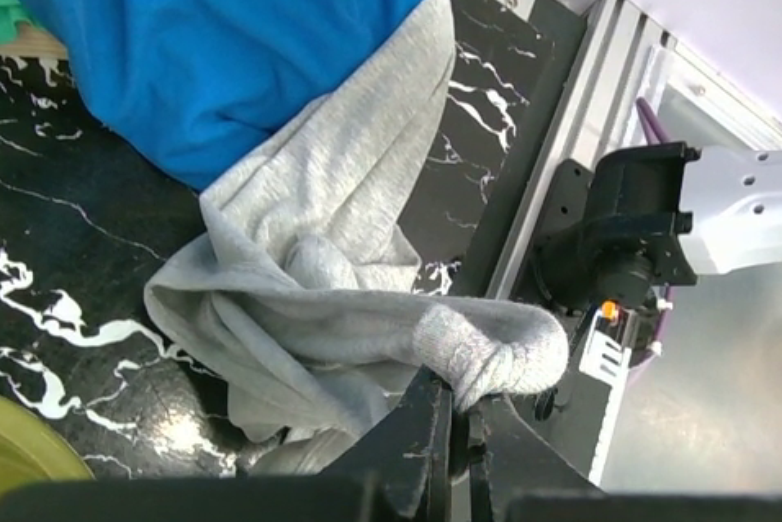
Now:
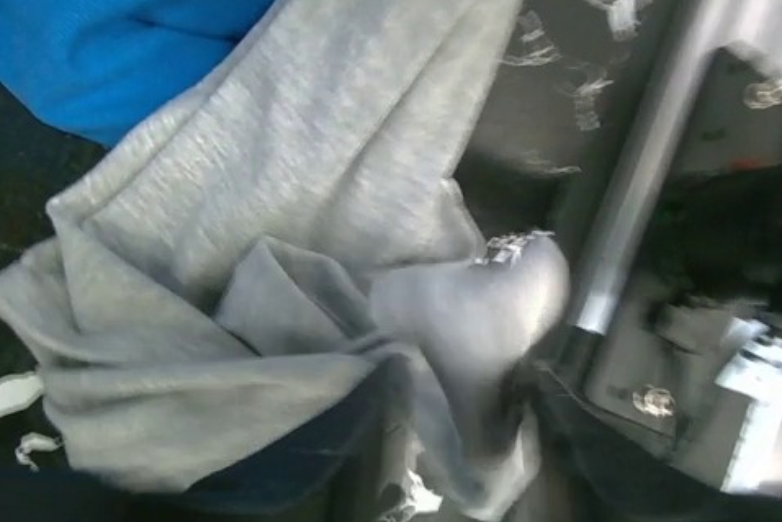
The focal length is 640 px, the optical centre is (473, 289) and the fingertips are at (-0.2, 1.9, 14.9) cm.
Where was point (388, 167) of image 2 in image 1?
[368, 201]
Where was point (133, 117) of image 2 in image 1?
[213, 169]
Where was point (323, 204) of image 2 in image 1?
[331, 222]
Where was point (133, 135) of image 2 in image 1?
[232, 170]
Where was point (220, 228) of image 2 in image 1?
[277, 227]
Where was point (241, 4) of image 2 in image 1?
[284, 109]
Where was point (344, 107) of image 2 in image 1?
[348, 163]
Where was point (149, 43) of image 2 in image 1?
[227, 128]
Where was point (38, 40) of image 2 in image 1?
[177, 116]
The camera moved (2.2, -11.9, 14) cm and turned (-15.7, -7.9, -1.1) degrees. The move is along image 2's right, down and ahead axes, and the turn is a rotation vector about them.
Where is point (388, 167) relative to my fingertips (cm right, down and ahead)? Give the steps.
Same point in image 1: (368, 201)
Lens distortion: small
With the camera's turn undone = (368, 201) rotated by (15.7, 7.9, 1.1) degrees = (457, 11)
Disparity in y = 11 − 167 = -156 px
Pixels from centre = 11 − 289 = -278 px
Depth = (focal length × move down − pixels from centre × move ahead) ÷ disparity = (640 × (-11.9) − (-278) × 14) ÷ (-156) = (-7616 − (-3892)) ÷ (-156) = -3724 ÷ (-156) = 23.9 cm
Right of the camera = (x − centre x) × depth ÷ focal length = (388 − 473) × 23.9 ÷ 640 = -3.2 cm
Down from the camera = (y − centre y) × depth ÷ focal length = (167 − 289) × 23.9 ÷ 640 = -4.6 cm
From the fingertips = (right, down, depth) − fingertips = (-3.2, -4.6, 23.9) − (-0.2, 1.9, 14.9) = (-3.0, -6.5, 9.0) cm
Between the fingers? no
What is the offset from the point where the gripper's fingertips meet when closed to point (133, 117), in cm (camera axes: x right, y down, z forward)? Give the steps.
Same point in image 1: (213, 169)
Lens distortion: small
With the camera's turn undone = (213, 169) rotated by (15.7, 7.9, 1.1) degrees = (296, -22)
Disparity in x = 296 − 133 = 163 px
Pixels from centre = 296 − 473 = -177 px
Depth = (focal length × move right − pixels from centre × move ahead) ÷ disparity = (640 × 2.2 − (-177) × 14) ÷ 163 = (1408 − (-2478)) ÷ 163 = 3886 ÷ 163 = 23.8 cm
Right of the camera ≈ -12.8 cm
Down from the camera ≈ -6.5 cm
From the fingertips = (right, down, depth) − fingertips = (-12.8, -6.5, 23.8) − (-0.2, 1.9, 14.9) = (-12.6, -8.4, 8.9) cm
Between the fingers? no
